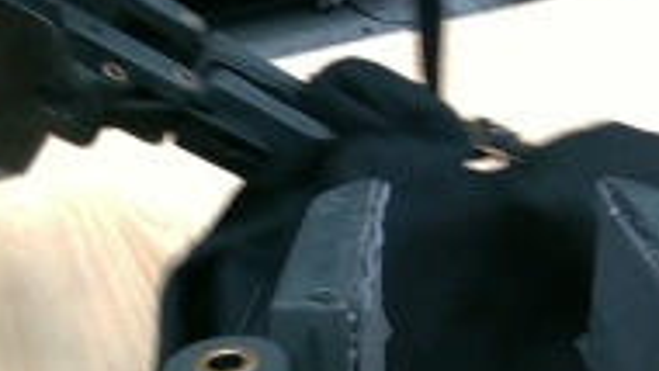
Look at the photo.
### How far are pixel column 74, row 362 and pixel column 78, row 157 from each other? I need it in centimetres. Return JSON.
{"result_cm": 11.1}

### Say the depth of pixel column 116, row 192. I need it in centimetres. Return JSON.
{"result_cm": 32.3}

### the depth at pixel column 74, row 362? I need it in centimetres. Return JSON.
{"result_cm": 25.9}

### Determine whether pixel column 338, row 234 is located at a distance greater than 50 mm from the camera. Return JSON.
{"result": true}

